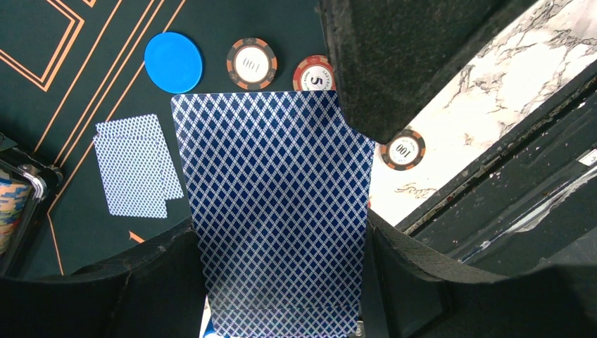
Prompt: How far does the deck at pixel (274, 211) lie from the point of view of this shot, in inches? A rough figure will do.
Response: 4

Prompt: i need the depth for the surface at (231, 166)
Measure in inches. A rough figure will do.
Response: 4

Prompt: Say how much deeper the surface at (158, 74) sits than the surface at (409, 305). Measure in inches. A rough figure will do.
Response: 7

Prompt: What distance separates the surface at (330, 282) from the camera, in inches? A rough figure will do.
Response: 5

Prompt: How far does the camera sit from the surface at (221, 105), in inches? A rough figure will do.
Response: 4

